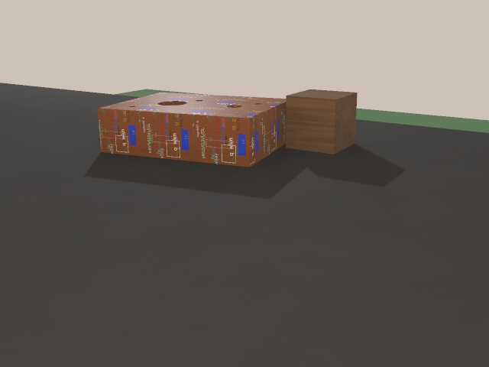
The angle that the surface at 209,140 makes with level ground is 90 degrees.
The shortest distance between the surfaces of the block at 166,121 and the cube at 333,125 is 0.6 cm.
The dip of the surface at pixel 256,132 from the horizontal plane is 90 degrees.
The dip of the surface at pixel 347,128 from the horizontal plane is 90 degrees.
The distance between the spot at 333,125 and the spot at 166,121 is 15.3 cm.
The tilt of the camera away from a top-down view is 73 degrees.
